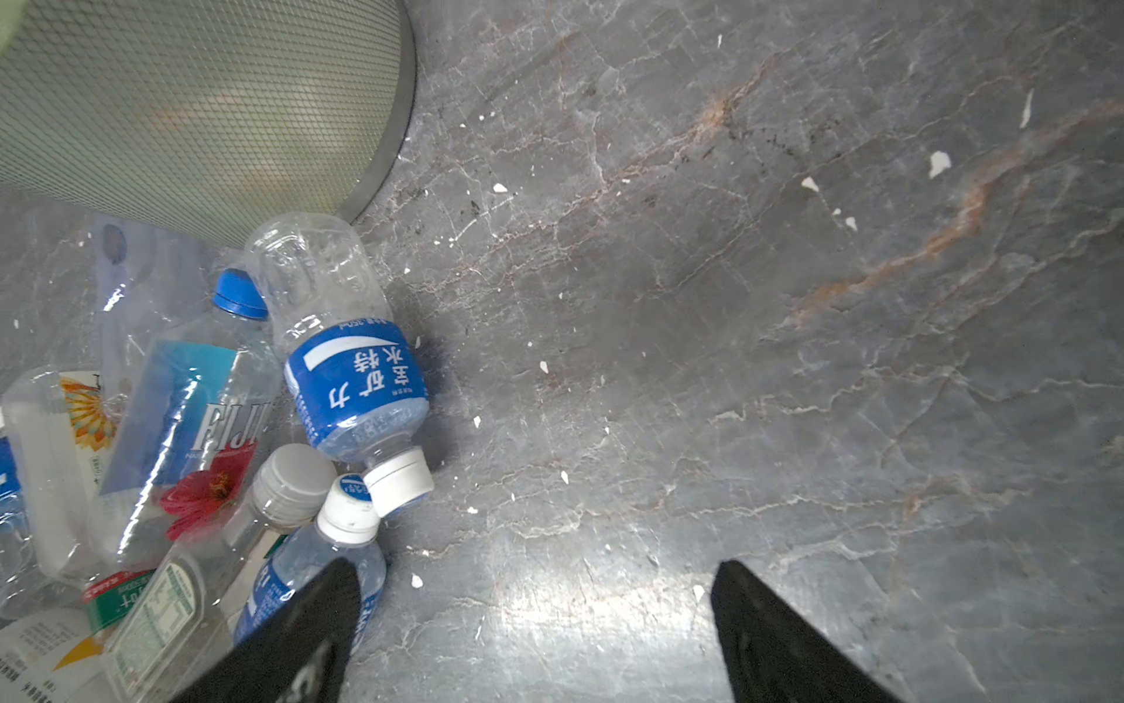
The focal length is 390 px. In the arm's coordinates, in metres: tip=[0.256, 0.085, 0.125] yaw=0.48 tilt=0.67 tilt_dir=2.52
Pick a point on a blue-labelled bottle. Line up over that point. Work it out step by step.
Blue-labelled bottle: pixel (353, 374)
Going straight down, the gripper lands at: (609, 482)
Gap right in the picture: about -0.113 m
Gap up in the picture: about 0.052 m
Picture right, in the arm's axes = (cos(yaw), sin(yaw)) = (cos(0.48), sin(0.48)) = (0.887, 0.462)
Picture up, in the arm's axes = (-sin(yaw), cos(yaw)) = (-0.462, 0.887)
Move = gap right * picture right + gap up * picture up = -0.113 * (0.887, 0.462) + 0.052 * (-0.462, 0.887) = (-0.124, -0.006) m
Target = tip + move = (0.256, 0.085) + (-0.124, -0.006) = (0.132, 0.079) m
Length of the move = sqrt((-0.124)^2 + (-0.006)^2) = 0.124 m
Already lined up (within 0.02 m)? 0.124 >= 0.02, so no
